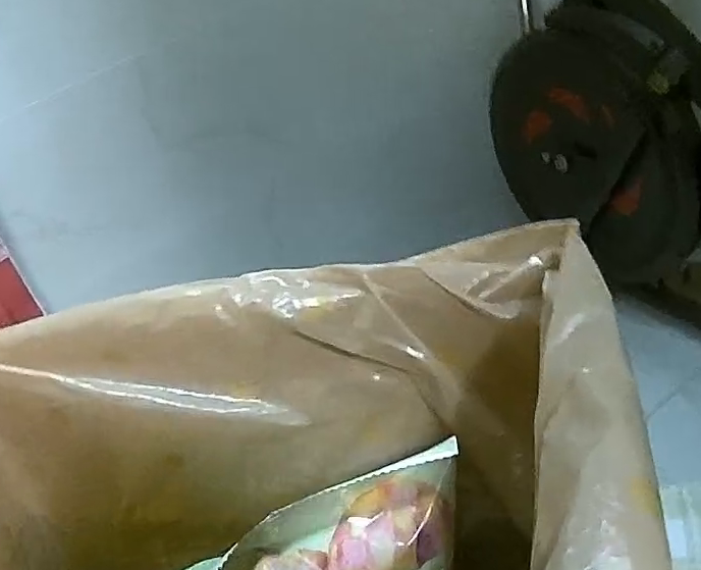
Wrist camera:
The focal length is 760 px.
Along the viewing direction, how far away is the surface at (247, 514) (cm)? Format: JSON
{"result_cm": 29.3}
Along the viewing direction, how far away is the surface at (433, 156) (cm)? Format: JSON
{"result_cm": 143.9}
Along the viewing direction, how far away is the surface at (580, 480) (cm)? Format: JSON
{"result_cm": 15.1}
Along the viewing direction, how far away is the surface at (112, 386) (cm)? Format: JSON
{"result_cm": 28.7}
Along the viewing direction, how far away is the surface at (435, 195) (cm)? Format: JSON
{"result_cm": 146.7}
